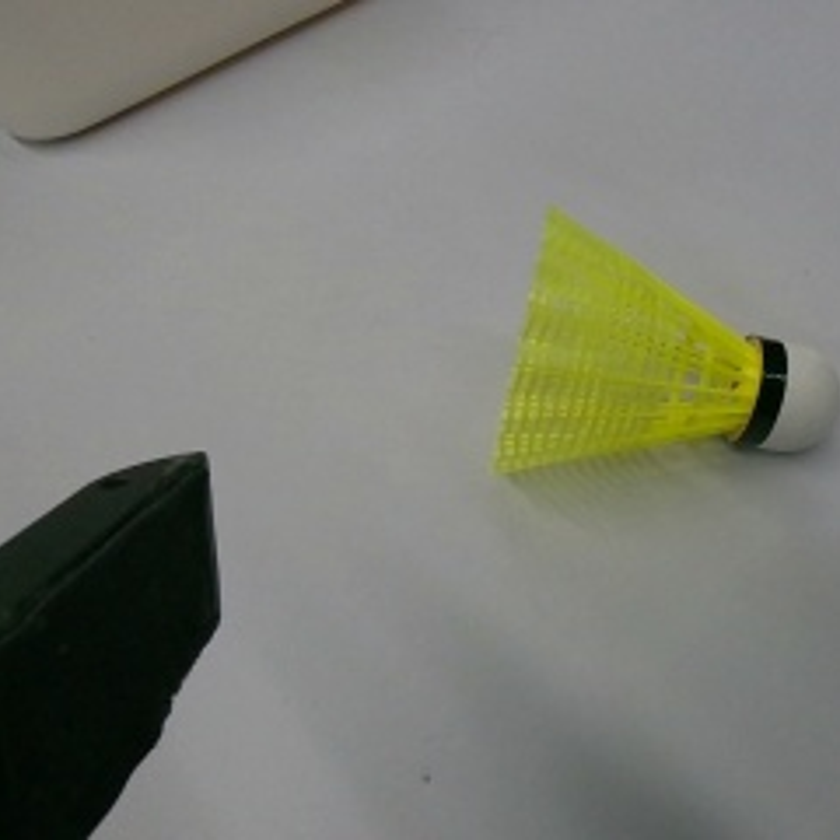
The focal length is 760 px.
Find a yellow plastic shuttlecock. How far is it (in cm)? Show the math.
Pixel: (638, 376)
Edges: (523, 340), (837, 411)
Size in the image = √((837 - 523)² + (411 - 340)²) = 322 px
Real size ≈ 7.7 cm
Depth = focal length · real size / size in the image = 760 · 7.7 / 322 = 18.2 cm
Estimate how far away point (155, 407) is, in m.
0.230
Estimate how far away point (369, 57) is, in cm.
35.3
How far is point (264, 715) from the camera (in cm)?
16.6
